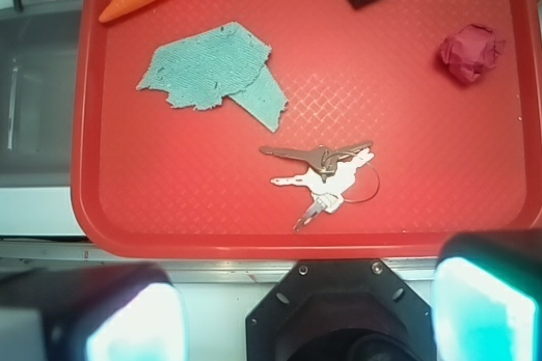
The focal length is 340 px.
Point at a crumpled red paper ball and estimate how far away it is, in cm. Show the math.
Pixel: (471, 53)
Edges: (449, 70), (494, 32)
Size in the image = √((494 - 449)² + (70 - 32)²) = 59 px
Actual size ≈ 4.9 cm
Depth = focal length × actual size / size in the image = 340 × 4.9 / 59 = 28.2 cm
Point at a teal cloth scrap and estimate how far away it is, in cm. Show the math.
Pixel: (212, 73)
Edges: (154, 52), (276, 82)
Size in the image = √((276 - 154)² + (82 - 52)²) = 126 px
Actual size ≈ 11.0 cm
Depth = focal length × actual size / size in the image = 340 × 11.0 / 126 = 29.7 cm
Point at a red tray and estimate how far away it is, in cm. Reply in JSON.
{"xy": [309, 230], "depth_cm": 28.8}
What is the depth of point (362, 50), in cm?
30.1
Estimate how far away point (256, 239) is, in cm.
28.3
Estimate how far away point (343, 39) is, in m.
0.30
